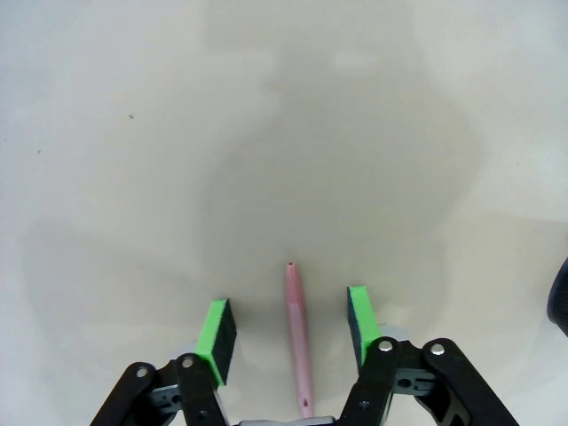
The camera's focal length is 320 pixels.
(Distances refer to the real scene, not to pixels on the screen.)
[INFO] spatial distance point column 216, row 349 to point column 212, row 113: 9 centimeters
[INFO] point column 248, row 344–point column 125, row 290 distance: 7 centimeters
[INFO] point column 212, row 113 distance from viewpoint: 12 centimeters
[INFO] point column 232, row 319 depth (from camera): 15 centimeters
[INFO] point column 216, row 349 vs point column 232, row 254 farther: point column 232, row 254
